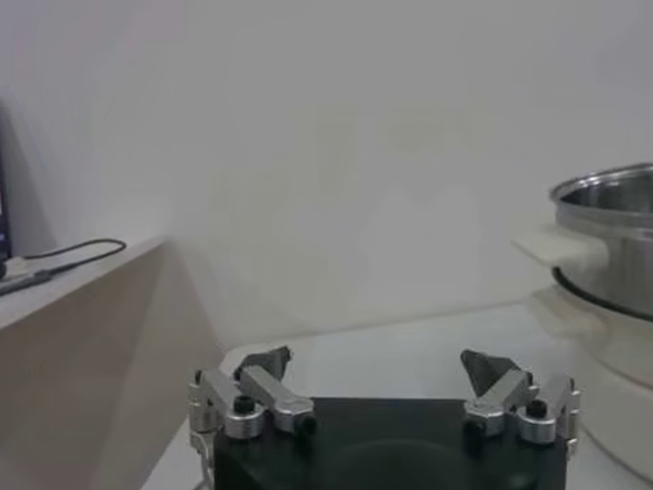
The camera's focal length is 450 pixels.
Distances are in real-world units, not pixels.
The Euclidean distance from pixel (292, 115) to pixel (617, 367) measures 52 cm.
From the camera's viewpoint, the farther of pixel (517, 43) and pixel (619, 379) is pixel (517, 43).
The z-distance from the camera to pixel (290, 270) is 70 cm.
